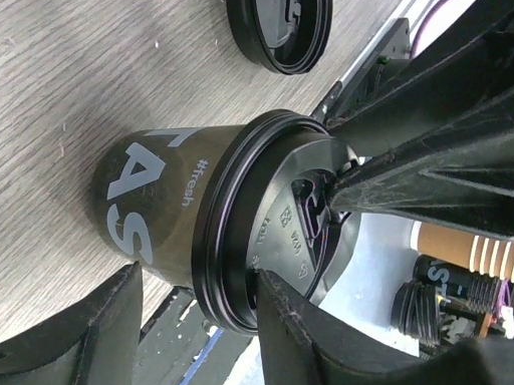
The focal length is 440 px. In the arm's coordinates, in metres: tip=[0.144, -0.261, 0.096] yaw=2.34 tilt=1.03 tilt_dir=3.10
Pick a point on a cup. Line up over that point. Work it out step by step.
Cup: pixel (146, 215)
Spot straight below the gripper: (197, 273)
Gap right in the picture ≈ 0.008 m (measured in the arm's xy plane; from this camera angle, the point appears left of the landing spot)
Gap up in the picture ≈ 0.015 m
Picture right, in the arm's axes = (cos(yaw), sin(yaw)) = (cos(2.34), sin(2.34)) = (-0.696, 0.718)
Picture up, in the arm's axes = (-sin(yaw), cos(yaw)) = (-0.718, -0.696)
Move = gap right * picture right + gap up * picture up = 0.008 * (-0.696, 0.718) + 0.015 * (-0.718, -0.696) = (-0.016, -0.005) m
New position = tip + move = (0.144, -0.261) + (-0.016, -0.005) = (0.128, -0.266) m
Length of the move = sqrt((-0.016)^2 + (-0.005)^2) = 0.017 m
Lined up before the move (within 0.02 m)? 0.017 < 0.02, so yes
